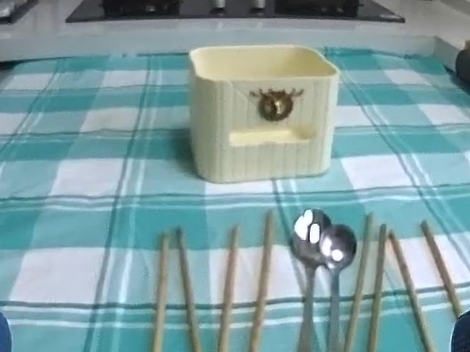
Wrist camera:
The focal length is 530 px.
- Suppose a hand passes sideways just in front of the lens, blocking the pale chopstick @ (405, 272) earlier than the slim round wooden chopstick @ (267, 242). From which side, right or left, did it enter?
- Right.
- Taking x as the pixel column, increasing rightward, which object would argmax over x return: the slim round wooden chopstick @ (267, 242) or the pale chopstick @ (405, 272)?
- The pale chopstick.
